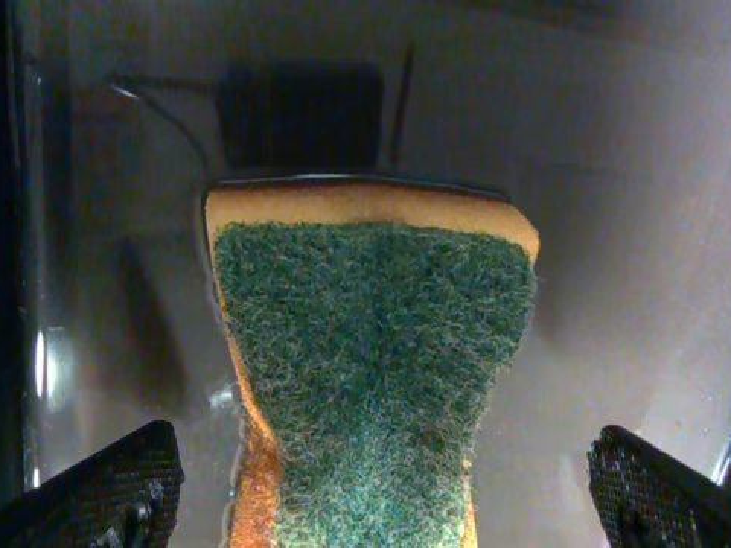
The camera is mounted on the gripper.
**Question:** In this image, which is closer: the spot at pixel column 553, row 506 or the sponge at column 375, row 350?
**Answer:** the sponge at column 375, row 350

